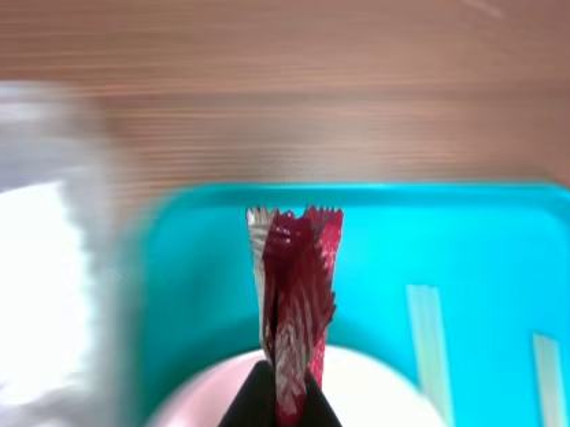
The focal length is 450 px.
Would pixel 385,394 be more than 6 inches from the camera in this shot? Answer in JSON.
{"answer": true}
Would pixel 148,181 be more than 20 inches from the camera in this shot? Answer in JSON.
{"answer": false}
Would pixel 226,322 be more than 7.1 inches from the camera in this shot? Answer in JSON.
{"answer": true}
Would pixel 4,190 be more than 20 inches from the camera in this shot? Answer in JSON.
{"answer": false}
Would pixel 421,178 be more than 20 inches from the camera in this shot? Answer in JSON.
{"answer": false}
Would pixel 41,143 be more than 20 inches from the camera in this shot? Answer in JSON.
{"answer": false}
